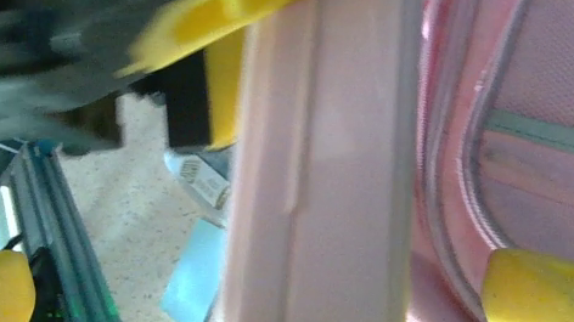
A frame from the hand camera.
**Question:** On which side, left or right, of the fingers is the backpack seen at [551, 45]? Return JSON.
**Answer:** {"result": "right"}

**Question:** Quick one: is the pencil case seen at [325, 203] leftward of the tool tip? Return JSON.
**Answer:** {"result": false}

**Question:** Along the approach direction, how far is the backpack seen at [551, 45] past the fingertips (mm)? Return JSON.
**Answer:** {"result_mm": 110}

